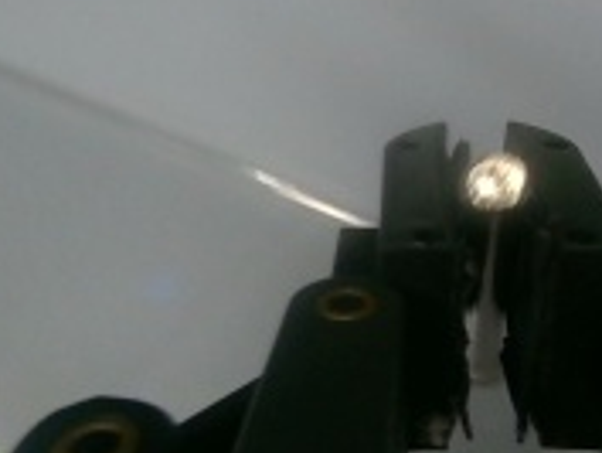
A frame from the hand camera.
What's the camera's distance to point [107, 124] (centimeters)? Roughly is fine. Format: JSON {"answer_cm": 16}
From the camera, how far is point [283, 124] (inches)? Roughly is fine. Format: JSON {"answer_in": 6}
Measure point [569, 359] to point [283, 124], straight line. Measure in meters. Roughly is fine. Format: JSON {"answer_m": 0.09}
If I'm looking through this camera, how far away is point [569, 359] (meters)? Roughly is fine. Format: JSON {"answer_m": 0.08}
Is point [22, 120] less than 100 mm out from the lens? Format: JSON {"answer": false}
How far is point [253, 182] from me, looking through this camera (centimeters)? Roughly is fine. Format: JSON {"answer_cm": 15}
